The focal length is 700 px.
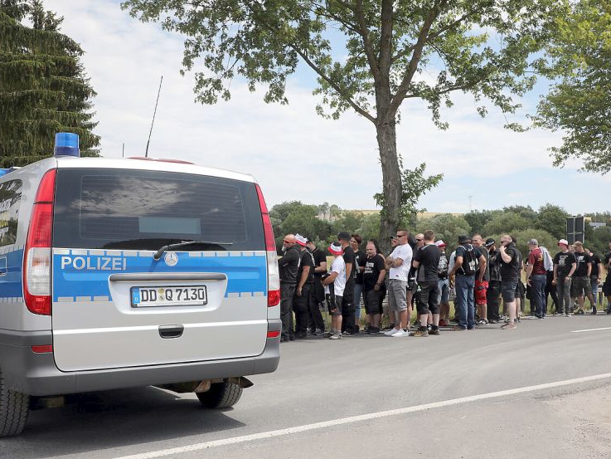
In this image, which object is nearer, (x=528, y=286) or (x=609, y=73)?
(x=528, y=286)

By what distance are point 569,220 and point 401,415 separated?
59.3ft

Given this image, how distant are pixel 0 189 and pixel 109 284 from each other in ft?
5.51

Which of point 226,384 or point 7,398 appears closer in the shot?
point 7,398

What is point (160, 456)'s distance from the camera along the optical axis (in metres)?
4.92

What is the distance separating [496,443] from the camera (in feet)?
17.1

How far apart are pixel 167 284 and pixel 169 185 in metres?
0.78

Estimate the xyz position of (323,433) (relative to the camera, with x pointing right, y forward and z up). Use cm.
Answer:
(15, 552, -161)

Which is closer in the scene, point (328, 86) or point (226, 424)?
point (226, 424)

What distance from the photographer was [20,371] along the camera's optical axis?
4984mm

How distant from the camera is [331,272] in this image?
13007mm

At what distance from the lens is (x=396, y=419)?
600 centimetres

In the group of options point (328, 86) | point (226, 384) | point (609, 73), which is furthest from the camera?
point (609, 73)

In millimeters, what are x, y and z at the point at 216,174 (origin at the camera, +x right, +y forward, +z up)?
(-733, 5816, 453)

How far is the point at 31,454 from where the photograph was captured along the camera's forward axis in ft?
16.6

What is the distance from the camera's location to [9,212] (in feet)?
18.3

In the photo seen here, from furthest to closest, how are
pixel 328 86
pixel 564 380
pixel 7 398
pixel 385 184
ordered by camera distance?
1. pixel 328 86
2. pixel 385 184
3. pixel 564 380
4. pixel 7 398

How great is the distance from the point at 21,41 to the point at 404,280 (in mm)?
13611

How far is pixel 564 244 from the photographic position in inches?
700

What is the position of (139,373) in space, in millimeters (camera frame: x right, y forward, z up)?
(-1219, 5194, -1057)

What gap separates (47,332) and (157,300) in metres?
0.80

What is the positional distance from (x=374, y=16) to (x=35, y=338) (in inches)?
578

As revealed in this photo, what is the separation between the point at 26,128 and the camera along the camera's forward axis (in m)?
20.6
